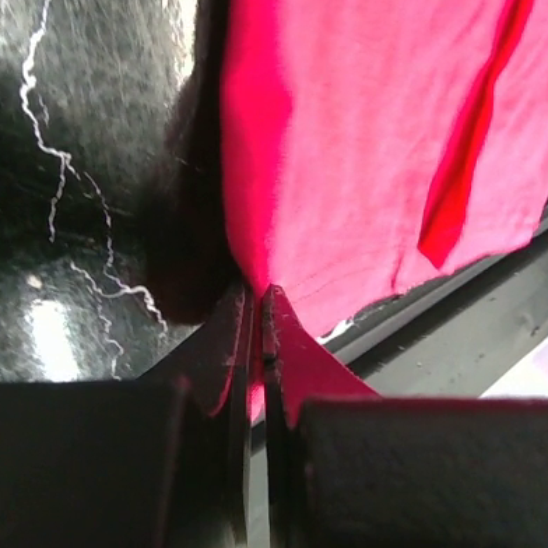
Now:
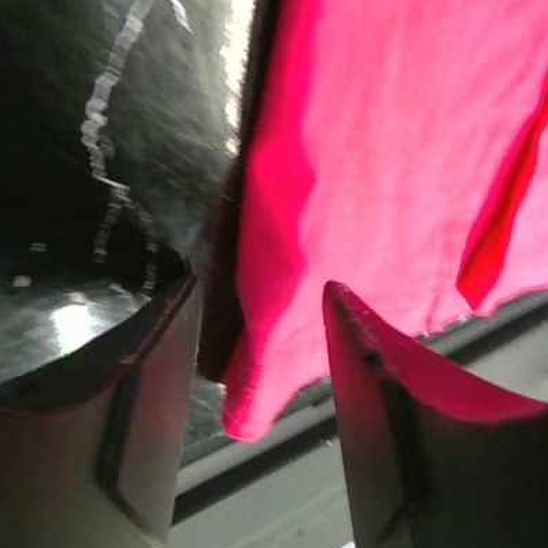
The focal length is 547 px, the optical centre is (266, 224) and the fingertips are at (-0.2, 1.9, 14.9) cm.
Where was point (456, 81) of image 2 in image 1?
[415, 15]
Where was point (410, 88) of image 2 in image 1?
[370, 17]
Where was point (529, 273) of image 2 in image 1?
[486, 235]
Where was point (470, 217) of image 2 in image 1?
[431, 169]
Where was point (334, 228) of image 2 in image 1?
[301, 173]
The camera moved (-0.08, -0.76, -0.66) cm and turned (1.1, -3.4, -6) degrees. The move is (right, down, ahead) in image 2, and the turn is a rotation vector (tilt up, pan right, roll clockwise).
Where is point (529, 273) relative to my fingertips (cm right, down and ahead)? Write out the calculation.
Match in image 1: (486, 235)
Lens distortion: small
With the camera's turn undone = (486, 235) rotated by (-1.1, 3.4, 6) degrees = (522, 271)
Shift in x = 522 - 529 = -7 px, too small to triangulate
Depth ≈ 25.0 cm
Right of the camera = (x - centre x) · depth / focal length = (529 - 266) · 25.0 / 547 = 12.0 cm
Down from the camera = (y - centre y) · depth / focal length = (273 - 224) · 25.0 / 547 = 2.2 cm
From the fingertips = (right, down, depth) - fingertips = (12.0, 2.2, 25.0) - (-0.2, 1.9, 14.9) = (12.2, 0.3, 10.1) cm
Between the fingers? no
